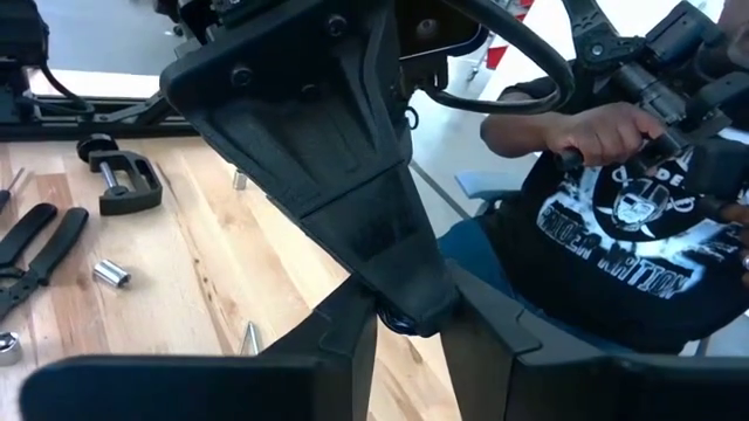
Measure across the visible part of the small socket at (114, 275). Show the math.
True size ≈ 3.2 cm
Opposite edges: (95, 266), (127, 282)
Size in pixels = sqrt((127 - 95)^2 + (282 - 266)^2) = 36 px
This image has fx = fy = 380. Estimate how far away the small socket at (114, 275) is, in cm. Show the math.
Distance = focal length * true size / size in pixels = 380 * 3.2 / 36 = 33.8 cm
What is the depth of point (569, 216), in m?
0.723
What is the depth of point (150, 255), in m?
0.386
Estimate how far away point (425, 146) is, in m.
2.536
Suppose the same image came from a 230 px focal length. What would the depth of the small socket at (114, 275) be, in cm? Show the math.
Distance = focal length * true size / size in pixels = 230 * 3.2 / 36 = 20.4 cm
